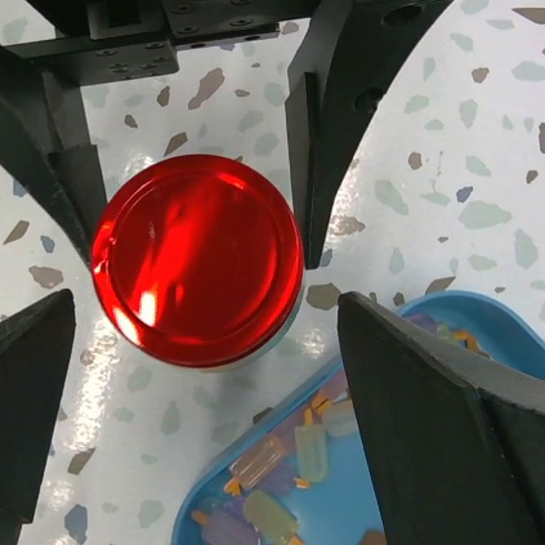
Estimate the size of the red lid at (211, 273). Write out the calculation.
Physical span ≈ 6.2 cm
Opposite edges: (123, 185), (273, 334)
Span in pixels = √((273 - 123)² + (334 - 185)²) = 211 px
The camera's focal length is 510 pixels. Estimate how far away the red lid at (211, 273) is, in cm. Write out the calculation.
Distance from the camera = focal length · physical span / span in pixels = 510 · 6.2 / 211 = 15.0 cm
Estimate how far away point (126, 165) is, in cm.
29.8
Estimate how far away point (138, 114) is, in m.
0.303
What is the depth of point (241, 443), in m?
0.233
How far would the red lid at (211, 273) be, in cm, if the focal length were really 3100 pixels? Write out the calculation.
Distance from the camera = focal length · physical span / span in pixels = 3100 · 6.2 / 211 = 91.1 cm
